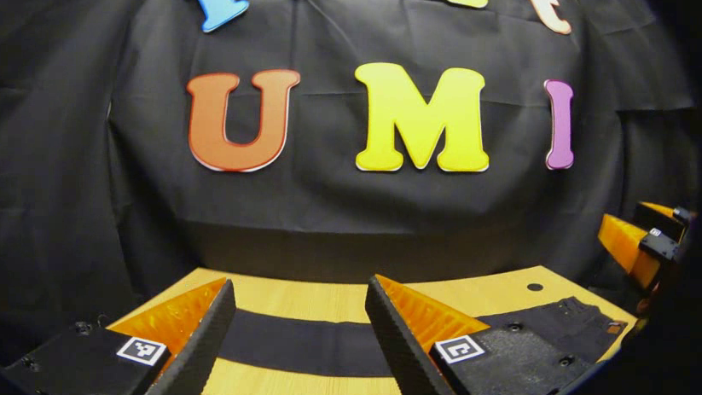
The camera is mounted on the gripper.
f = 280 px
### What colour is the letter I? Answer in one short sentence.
The letter I is purple.

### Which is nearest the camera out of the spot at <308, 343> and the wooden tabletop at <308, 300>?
the spot at <308, 343>

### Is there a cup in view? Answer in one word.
No

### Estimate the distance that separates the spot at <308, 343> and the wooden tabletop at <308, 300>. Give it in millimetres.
136 millimetres

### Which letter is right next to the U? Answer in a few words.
the letter M

